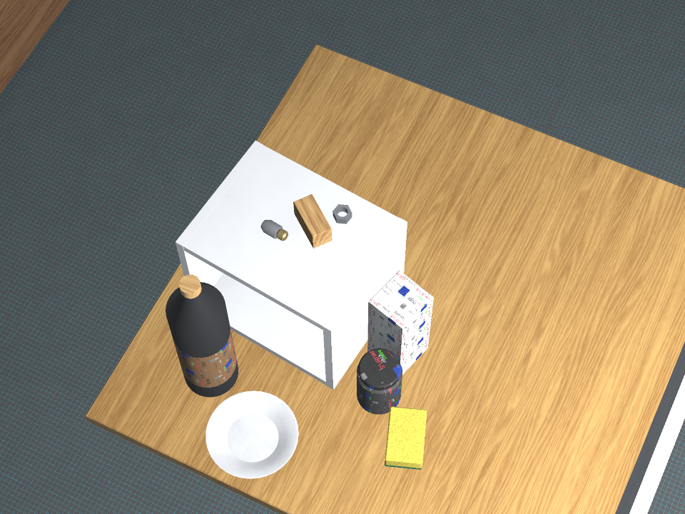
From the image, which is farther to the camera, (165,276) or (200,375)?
(165,276)

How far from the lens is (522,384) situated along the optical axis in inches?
82.88

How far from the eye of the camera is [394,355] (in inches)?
79.18

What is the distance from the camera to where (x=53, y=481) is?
8.767 ft

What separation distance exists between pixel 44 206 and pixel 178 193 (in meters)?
0.303

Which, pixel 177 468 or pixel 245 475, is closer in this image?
pixel 245 475

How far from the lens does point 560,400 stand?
209.2cm

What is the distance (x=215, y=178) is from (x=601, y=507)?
4.399ft

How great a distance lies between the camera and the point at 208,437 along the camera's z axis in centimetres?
204.7

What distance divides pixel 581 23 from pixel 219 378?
1.594 m

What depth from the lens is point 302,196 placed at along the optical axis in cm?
201.7

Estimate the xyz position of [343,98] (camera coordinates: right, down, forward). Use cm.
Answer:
(0.2, -28.6, 237.2)

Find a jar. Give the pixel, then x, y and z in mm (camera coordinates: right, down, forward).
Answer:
[379,381], at (56, 189, 1990)

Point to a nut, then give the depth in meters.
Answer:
(340,209), 1.998 meters

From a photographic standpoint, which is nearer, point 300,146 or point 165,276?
point 300,146

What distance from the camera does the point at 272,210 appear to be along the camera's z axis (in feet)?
6.581

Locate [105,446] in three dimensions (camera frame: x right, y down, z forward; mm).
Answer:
(-488, 391, 2707)

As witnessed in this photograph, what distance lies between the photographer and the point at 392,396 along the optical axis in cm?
202.6

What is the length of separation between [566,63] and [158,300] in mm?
1396
